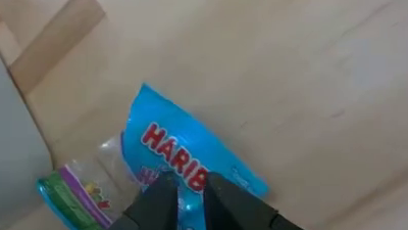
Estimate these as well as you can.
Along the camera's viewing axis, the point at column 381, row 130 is 14.3 cm out.
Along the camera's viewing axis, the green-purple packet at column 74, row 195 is 15.2 cm out.
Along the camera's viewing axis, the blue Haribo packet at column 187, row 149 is 14.4 cm out.
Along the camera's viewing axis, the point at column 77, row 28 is 17.1 cm out.
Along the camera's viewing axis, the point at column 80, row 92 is 17.1 cm out.
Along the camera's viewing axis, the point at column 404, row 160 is 14.1 cm out.
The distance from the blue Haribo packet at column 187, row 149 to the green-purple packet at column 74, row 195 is 6.1 cm.
